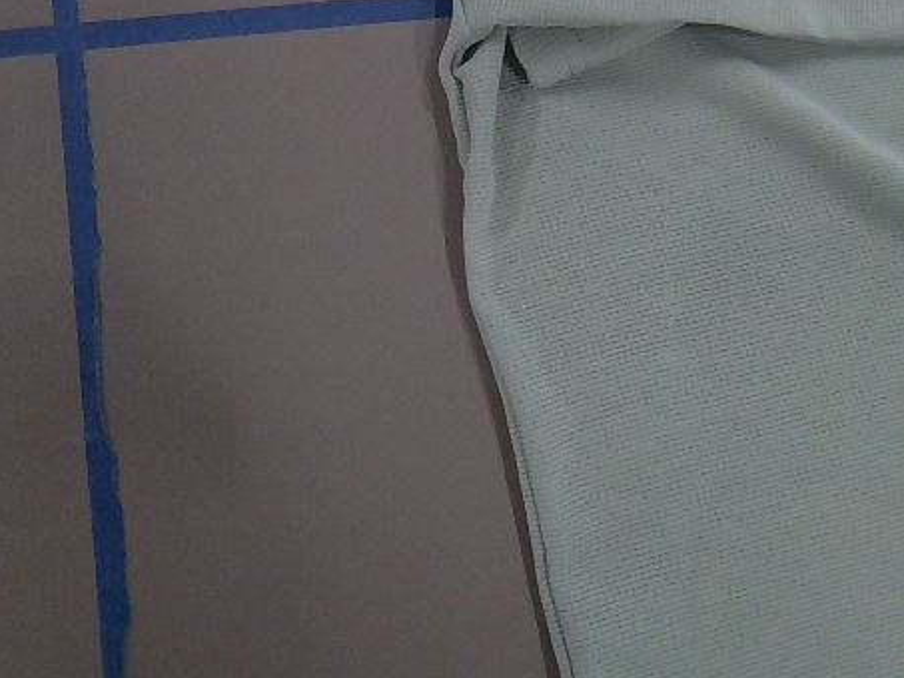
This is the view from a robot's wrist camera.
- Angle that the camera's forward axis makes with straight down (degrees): 8 deg
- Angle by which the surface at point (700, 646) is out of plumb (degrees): 90 deg
